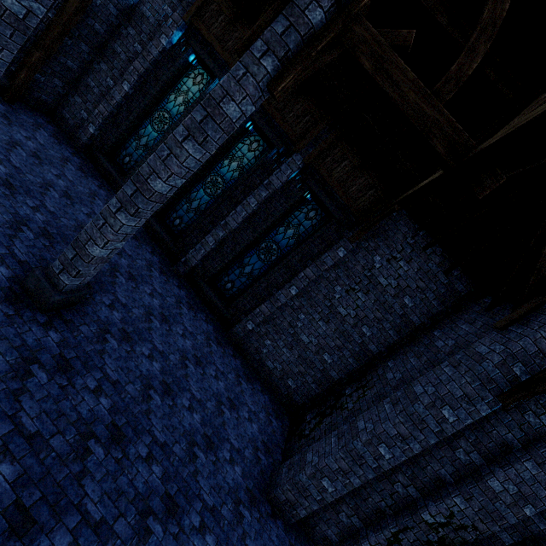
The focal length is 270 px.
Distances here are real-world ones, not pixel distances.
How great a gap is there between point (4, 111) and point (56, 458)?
9.87 m

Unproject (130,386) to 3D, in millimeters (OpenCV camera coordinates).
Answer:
(-2837, 2258, 5453)

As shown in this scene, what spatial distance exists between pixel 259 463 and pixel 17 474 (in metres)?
5.00

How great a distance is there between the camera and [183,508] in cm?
471

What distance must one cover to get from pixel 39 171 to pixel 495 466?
42.4 ft

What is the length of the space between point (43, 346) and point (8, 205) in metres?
3.61

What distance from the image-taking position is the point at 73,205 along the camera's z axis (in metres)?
7.77

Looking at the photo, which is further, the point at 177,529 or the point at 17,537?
the point at 177,529

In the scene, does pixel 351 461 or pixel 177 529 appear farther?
pixel 351 461

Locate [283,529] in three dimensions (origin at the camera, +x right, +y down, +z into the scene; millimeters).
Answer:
(238, 5722, 6094)

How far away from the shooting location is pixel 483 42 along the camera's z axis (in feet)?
11.5

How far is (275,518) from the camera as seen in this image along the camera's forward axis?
6.11m

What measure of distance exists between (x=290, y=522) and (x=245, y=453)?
173cm

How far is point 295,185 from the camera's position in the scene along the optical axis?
8828 millimetres

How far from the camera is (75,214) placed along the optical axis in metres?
7.56

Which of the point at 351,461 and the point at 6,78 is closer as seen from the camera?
the point at 351,461

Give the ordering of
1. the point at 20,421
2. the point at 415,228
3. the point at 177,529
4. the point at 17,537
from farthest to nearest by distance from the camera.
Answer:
the point at 415,228 → the point at 177,529 → the point at 20,421 → the point at 17,537

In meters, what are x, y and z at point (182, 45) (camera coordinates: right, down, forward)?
(-3.02, -7.55, 9.07)

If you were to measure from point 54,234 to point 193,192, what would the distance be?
4492mm

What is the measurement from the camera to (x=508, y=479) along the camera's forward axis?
17.1 feet

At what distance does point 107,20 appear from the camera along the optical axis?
8844 mm

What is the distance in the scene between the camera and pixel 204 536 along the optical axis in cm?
468

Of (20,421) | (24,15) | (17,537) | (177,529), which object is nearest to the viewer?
(17,537)
